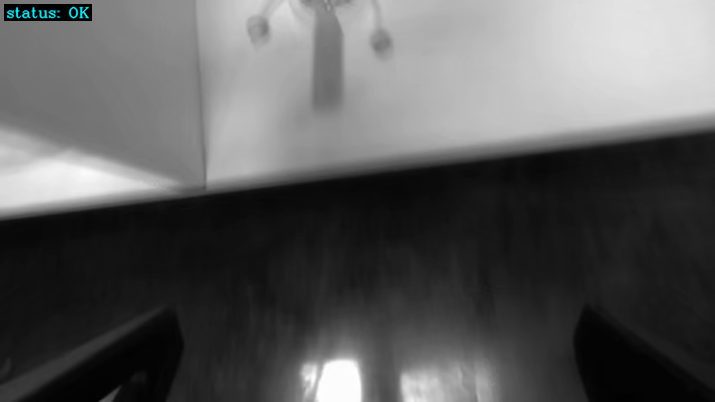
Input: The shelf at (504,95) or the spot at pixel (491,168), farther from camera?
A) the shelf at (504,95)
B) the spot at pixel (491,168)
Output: B
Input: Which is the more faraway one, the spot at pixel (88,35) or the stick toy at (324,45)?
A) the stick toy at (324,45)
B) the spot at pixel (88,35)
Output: A
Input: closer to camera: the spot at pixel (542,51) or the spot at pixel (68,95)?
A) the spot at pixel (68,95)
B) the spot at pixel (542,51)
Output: A
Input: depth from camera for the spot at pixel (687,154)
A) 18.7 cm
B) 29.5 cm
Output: B
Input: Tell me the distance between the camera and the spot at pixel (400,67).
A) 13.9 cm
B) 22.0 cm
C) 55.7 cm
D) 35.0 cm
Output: B
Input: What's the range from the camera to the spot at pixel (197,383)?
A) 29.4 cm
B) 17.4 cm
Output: A
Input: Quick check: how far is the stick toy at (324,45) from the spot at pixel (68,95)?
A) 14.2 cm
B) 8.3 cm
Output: A
